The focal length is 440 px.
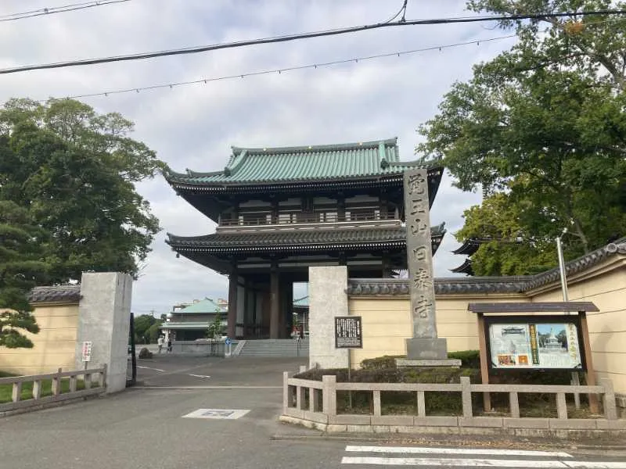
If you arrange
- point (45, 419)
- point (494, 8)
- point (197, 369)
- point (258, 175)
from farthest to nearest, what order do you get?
point (258, 175) → point (197, 369) → point (494, 8) → point (45, 419)

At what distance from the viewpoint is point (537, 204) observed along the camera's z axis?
15.9m

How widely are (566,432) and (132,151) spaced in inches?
1051

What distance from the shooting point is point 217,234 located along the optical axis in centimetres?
2686

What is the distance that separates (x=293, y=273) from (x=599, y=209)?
58.4ft

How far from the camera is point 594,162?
11.0 m

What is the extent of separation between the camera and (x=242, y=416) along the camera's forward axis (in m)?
9.35

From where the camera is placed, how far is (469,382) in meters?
7.72

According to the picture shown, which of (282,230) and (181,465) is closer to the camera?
(181,465)

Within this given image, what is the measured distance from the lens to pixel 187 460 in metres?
6.03

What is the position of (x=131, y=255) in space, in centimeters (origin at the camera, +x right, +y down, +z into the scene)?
(-1112, 127, 2673)

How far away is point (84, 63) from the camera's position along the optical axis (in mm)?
7637

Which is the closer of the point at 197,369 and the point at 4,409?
the point at 4,409

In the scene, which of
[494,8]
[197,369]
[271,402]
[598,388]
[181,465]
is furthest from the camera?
[197,369]

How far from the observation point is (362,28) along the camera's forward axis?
728 centimetres

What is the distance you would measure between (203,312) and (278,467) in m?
46.9

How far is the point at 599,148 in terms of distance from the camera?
38.4ft

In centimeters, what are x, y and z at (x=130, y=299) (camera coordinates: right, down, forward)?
(-590, 211, 1412)

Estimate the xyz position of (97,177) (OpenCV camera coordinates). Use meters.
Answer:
(-11.83, -3.11, 24.02)

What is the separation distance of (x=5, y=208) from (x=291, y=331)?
24.5 meters

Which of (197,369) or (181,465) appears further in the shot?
(197,369)

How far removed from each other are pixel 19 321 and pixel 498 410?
11811 millimetres

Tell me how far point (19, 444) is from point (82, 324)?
6484 millimetres
